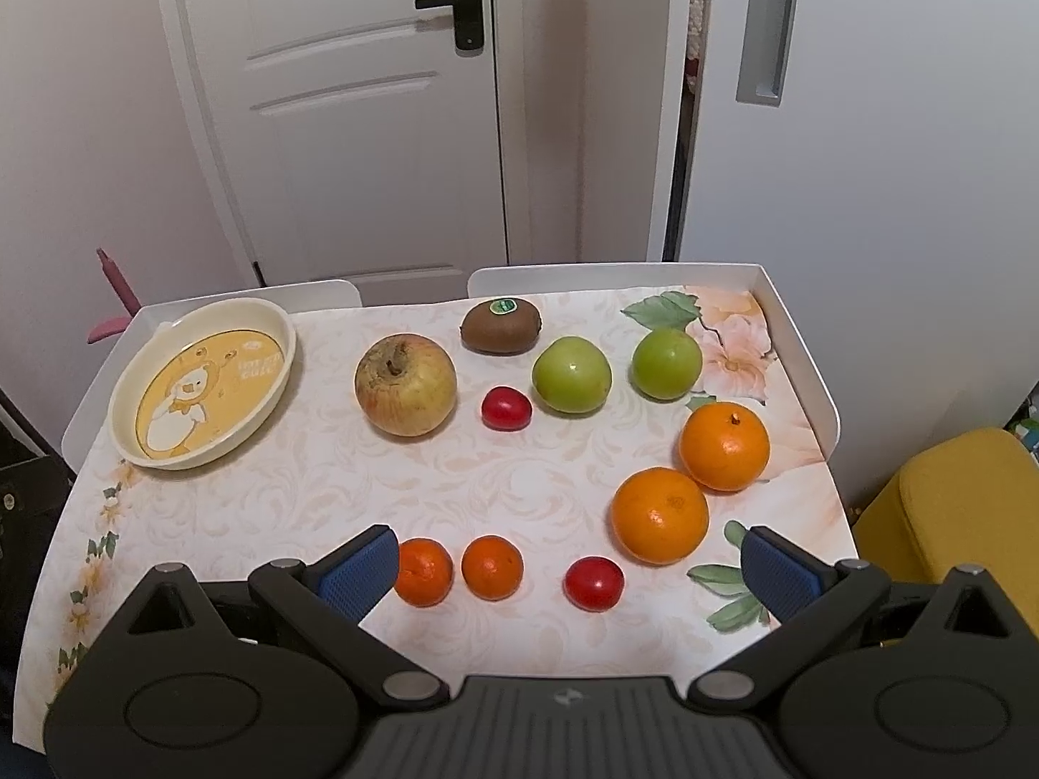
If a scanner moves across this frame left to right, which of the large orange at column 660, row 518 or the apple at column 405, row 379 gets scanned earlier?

the apple

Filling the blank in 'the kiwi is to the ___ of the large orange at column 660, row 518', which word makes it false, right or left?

right

